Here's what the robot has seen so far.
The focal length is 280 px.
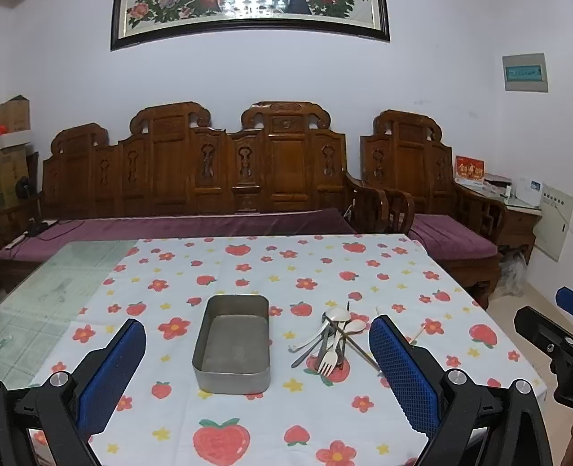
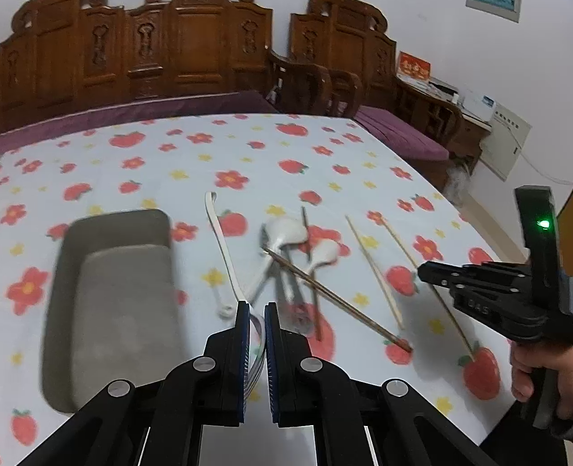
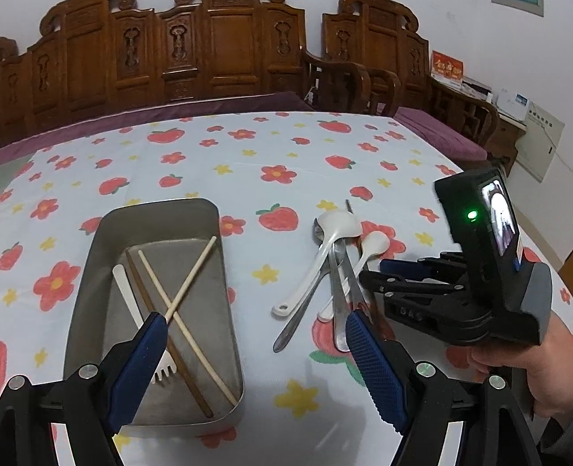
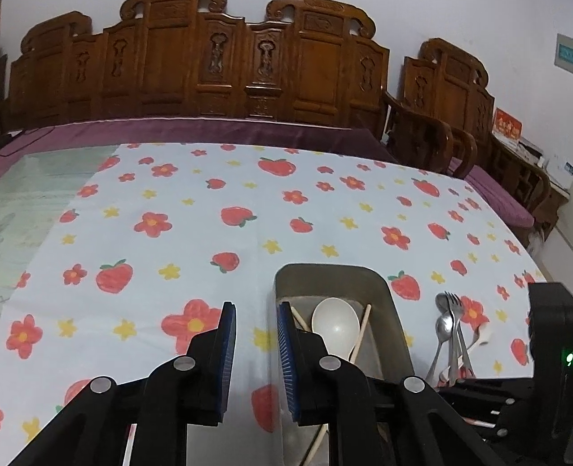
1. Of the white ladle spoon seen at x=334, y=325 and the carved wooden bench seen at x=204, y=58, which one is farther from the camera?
carved wooden bench
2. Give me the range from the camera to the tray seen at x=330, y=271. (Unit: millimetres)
293
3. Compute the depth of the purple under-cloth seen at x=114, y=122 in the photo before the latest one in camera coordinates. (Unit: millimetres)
884
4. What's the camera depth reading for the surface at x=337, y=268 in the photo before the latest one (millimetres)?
277
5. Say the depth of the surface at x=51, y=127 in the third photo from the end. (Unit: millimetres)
754
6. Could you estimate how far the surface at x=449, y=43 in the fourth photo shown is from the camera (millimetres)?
1051
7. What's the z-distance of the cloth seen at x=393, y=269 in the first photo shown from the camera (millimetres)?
774
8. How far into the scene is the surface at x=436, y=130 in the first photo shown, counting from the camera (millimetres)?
1588
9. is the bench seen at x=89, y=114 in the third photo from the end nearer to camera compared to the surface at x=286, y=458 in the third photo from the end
nope
